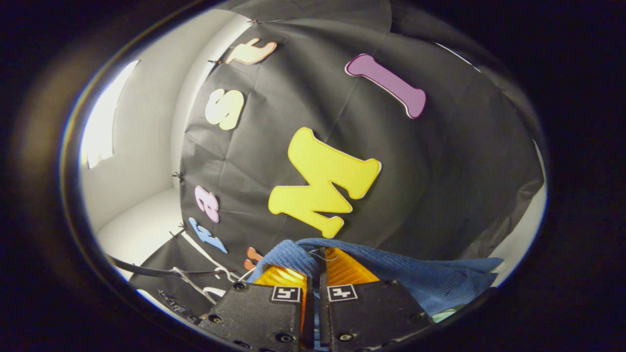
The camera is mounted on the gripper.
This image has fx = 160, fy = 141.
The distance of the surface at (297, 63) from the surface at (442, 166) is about 0.643m.
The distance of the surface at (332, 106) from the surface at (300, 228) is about 0.488m.
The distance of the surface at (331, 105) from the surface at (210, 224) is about 0.893m.
